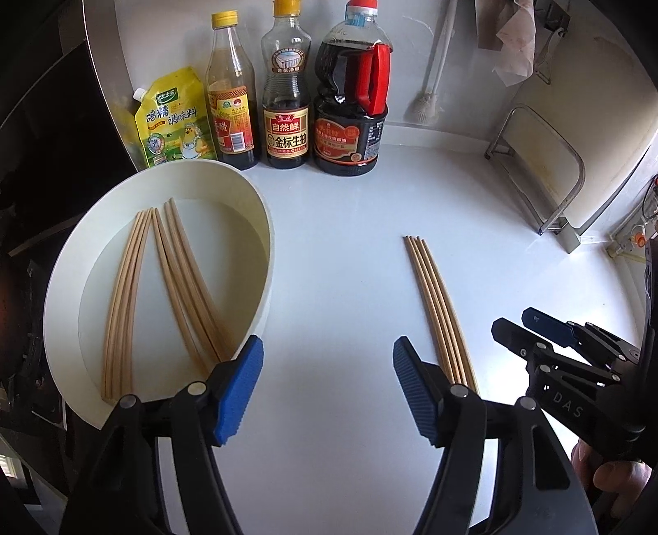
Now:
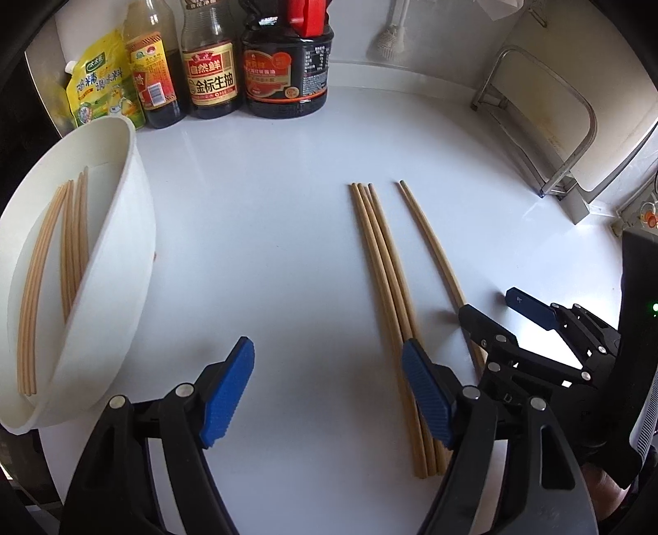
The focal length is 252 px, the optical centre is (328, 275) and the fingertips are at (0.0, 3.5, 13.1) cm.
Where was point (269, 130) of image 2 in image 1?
[333, 185]
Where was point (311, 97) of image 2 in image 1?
[368, 160]
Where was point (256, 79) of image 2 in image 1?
[328, 143]
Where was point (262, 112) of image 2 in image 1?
[327, 169]
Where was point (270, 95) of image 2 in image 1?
[339, 158]
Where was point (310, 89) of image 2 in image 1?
[369, 154]
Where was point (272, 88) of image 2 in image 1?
[341, 153]
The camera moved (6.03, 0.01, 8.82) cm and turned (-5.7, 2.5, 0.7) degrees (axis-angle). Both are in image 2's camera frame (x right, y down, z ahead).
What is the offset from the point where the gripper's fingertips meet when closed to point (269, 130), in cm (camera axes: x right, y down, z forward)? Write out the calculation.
Same point in image 1: (333, 185)
Lens distortion: too large to triangulate
Depth by eye ≈ 23.4 cm
Right of the camera ≈ -6.4 cm
Down from the camera ≈ -15.6 cm
Offset = (right, down, depth) − fingertips = (-6.4, -15.6, 23.4) − (0.0, 3.5, 13.1) = (-6.4, -19.1, 10.3) cm
Would the fingertips close on that exact spot? no
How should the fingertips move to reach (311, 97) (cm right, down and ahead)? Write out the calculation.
Same point in image 1: (368, 160)
Lens distortion: too large to triangulate
Depth by eye ≈ 22.8 cm
Right of the camera ≈ -1.9 cm
Down from the camera ≈ -19.8 cm
Offset = (right, down, depth) − fingertips = (-1.9, -19.8, 22.8) − (0.0, 3.5, 13.1) = (-1.9, -23.3, 9.7) cm
Would the fingertips close on that exact spot? no
